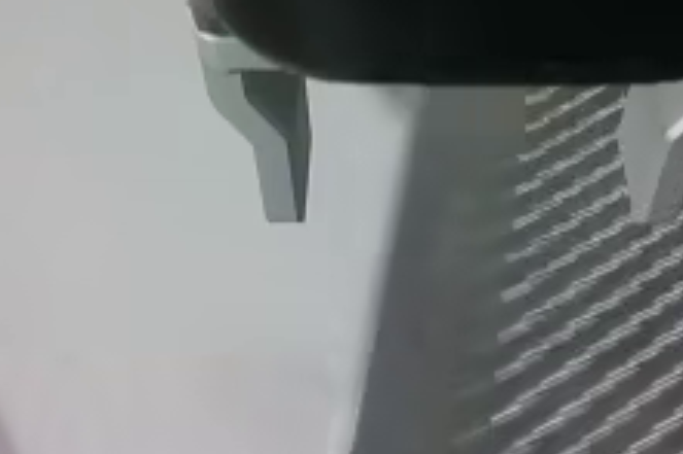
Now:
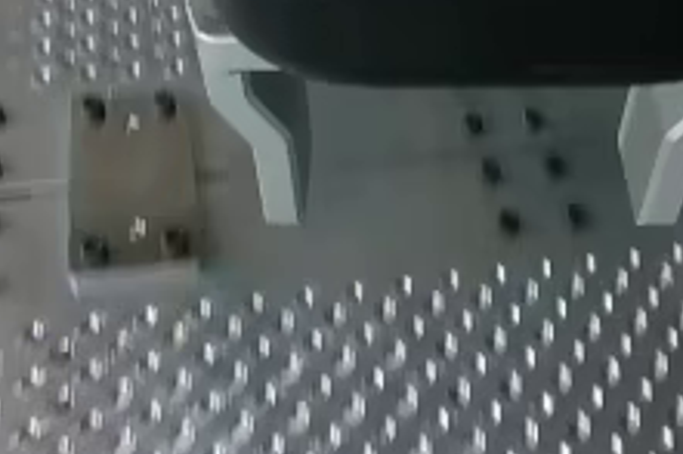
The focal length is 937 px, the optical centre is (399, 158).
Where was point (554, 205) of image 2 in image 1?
out of view
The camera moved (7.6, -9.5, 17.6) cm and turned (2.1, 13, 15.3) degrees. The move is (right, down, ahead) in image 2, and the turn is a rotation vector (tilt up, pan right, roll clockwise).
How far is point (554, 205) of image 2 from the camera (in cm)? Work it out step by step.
In image 1: out of view, so can't triangulate
Estimated depth ≈ 41.4 cm
